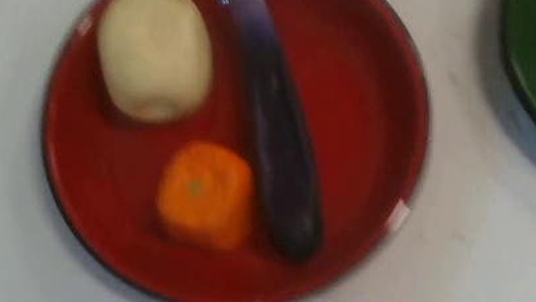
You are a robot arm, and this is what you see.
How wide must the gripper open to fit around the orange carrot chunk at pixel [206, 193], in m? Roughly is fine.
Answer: 0.06 m.
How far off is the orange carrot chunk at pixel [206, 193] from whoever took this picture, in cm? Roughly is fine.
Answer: 48 cm.
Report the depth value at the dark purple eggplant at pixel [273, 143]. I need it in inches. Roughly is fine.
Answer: 20 in.
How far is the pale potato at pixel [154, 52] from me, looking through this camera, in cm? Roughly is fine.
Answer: 48 cm.
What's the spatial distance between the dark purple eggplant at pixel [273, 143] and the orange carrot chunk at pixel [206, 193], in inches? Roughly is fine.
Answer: 2 in.
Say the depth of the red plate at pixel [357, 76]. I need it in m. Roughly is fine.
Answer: 0.54 m.
